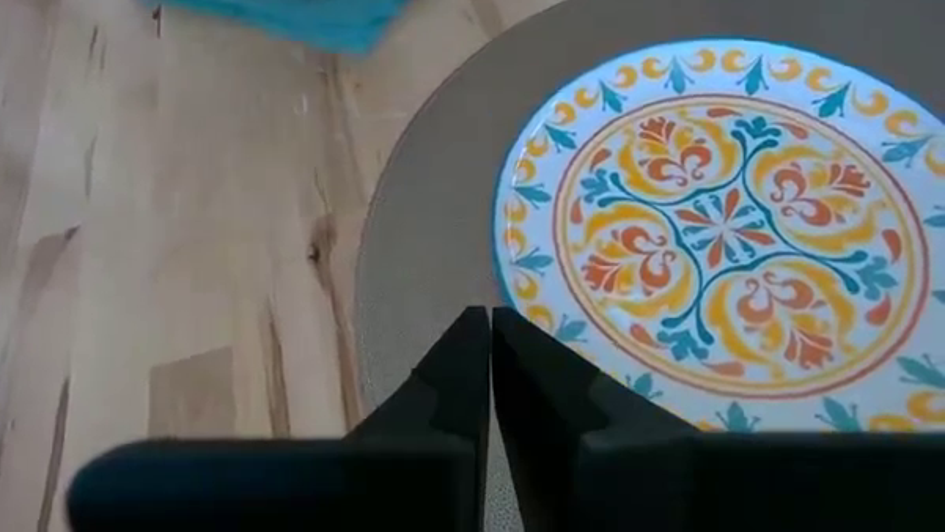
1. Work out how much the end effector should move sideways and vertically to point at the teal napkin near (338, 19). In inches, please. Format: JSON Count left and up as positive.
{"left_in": 3.2, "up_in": 3.2}
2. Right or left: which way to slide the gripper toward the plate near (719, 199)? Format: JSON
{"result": "right"}
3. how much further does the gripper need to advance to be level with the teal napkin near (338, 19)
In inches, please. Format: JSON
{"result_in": 10.9}
